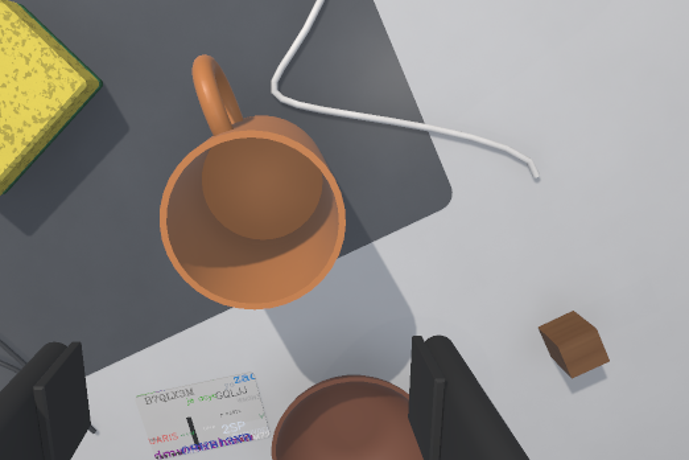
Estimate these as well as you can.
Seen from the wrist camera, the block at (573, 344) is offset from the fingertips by 7.6in right.
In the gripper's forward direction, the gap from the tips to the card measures 8.0in.
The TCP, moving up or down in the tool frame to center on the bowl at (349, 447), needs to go 7.1in down.
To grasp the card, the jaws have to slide left.
